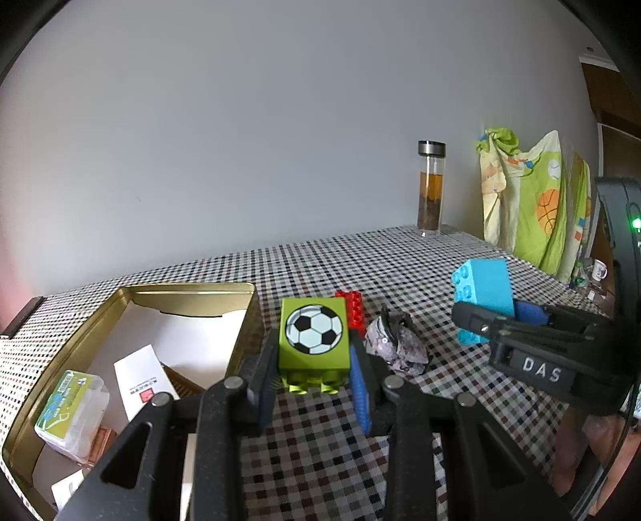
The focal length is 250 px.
The estimated depth of the surface at (309, 457) from the camera is 13.1 centimetres.
A straight line from the surface at (229, 412) to the surface at (240, 76) would be 48.9 centimetres long.
Judging by eye, the surface at (476, 115) is 48.4 centimetres from the camera.
The surface at (350, 279) lies at a distance from the surface at (177, 267) of about 31.6 centimetres.
